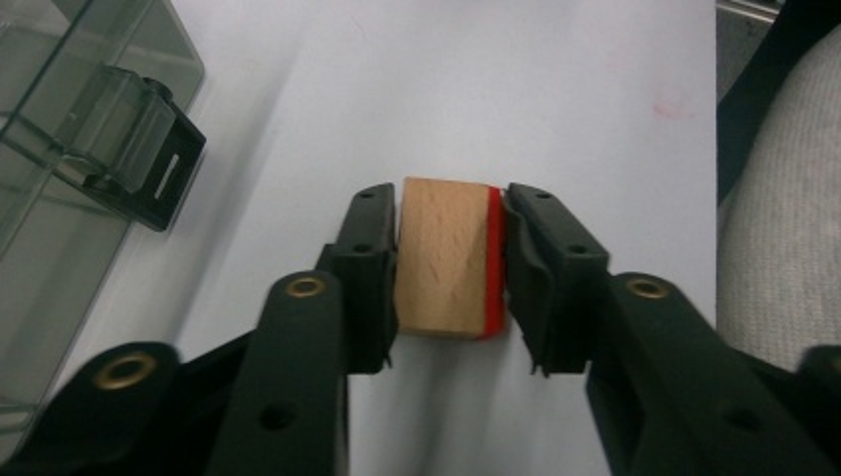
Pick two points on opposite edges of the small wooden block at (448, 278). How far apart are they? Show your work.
Physical span ≈ 3.4 cm
Edge pixels: (448, 181), (448, 336)
Span in pixels = 336 - 181 = 155 px
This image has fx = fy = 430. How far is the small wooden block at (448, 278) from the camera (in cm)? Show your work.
Depth = focal length * physical span / span in pixels = 430 * 3.4 / 155 = 9.4 cm
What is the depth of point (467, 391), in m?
0.102
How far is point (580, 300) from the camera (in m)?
0.075
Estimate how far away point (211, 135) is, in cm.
11.9
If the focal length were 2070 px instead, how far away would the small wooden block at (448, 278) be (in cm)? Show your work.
Depth = focal length * physical span / span in pixels = 2070 * 3.4 / 155 = 45.4 cm
